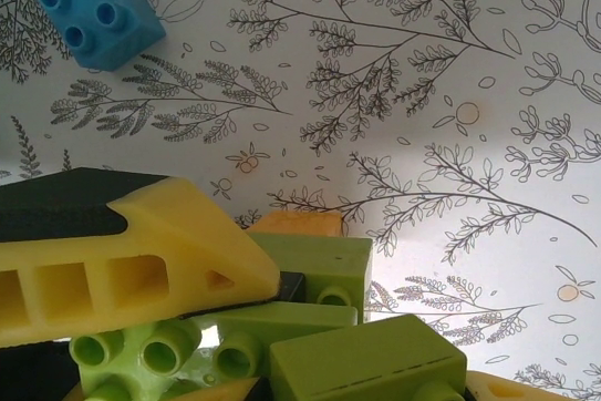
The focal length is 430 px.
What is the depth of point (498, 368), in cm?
20.1
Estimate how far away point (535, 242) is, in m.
0.184
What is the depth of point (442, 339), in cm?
8.1
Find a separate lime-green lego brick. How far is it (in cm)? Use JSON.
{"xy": [369, 389], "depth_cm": 7.1}
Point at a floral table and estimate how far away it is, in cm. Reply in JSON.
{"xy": [524, 129], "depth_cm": 17.4}
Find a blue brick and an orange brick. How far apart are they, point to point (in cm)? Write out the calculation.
Blue brick: pixel (92, 12), depth ≈ 16.2 cm
Orange brick: pixel (298, 223), depth ≈ 17.9 cm
Gap in the image plane ≈ 11.0 cm
Depth gap = 17.9 - 16.2 = 1.7 cm
Straight-line distance = √(gap in the image plane² + depth gap²) = √(11.0² + 1.7²) = 11.1 cm
